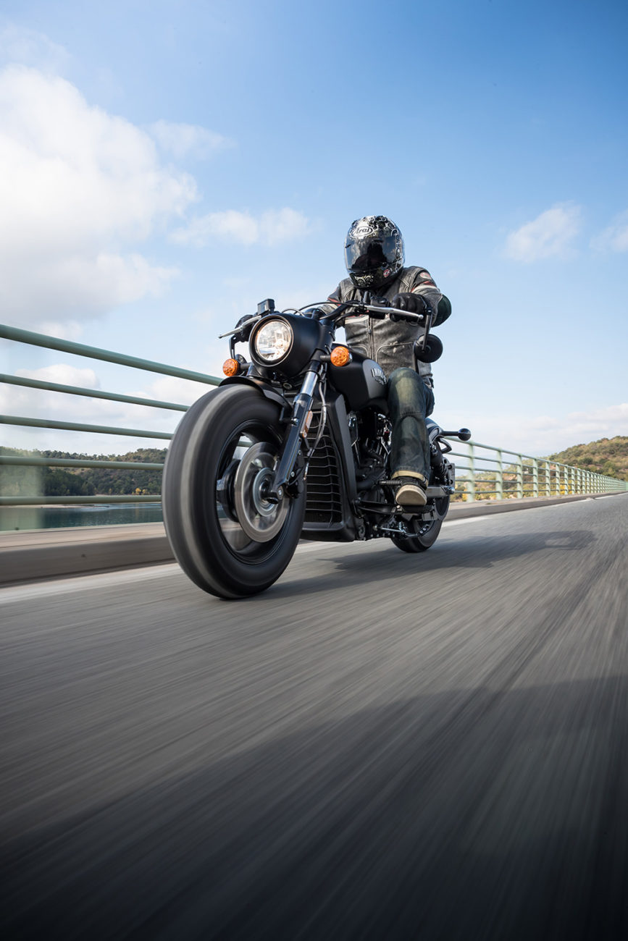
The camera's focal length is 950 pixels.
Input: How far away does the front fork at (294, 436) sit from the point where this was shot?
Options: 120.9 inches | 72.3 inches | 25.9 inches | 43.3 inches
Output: 120.9 inches
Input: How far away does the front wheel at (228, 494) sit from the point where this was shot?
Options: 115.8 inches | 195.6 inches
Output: 115.8 inches
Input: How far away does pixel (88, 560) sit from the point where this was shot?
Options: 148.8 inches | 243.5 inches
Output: 148.8 inches
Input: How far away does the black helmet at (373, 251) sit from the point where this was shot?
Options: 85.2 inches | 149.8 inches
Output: 149.8 inches
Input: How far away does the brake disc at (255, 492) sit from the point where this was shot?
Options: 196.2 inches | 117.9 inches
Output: 117.9 inches
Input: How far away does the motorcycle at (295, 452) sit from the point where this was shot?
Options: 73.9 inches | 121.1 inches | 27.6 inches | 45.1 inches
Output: 121.1 inches
